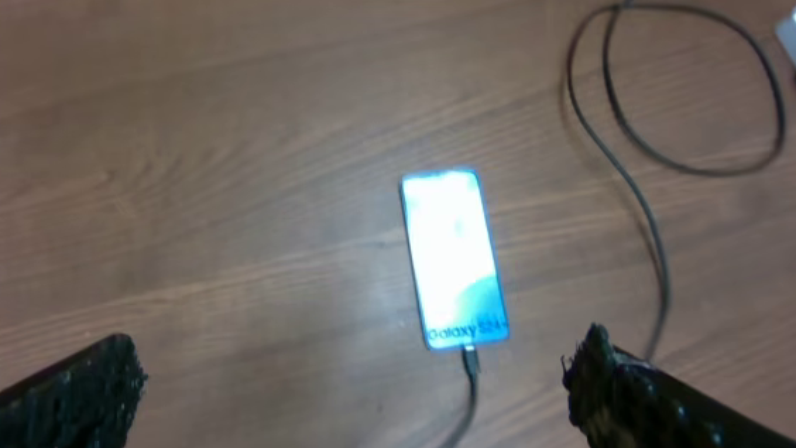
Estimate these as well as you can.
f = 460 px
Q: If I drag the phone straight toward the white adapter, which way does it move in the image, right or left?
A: right
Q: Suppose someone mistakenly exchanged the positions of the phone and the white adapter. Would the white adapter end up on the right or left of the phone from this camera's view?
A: left
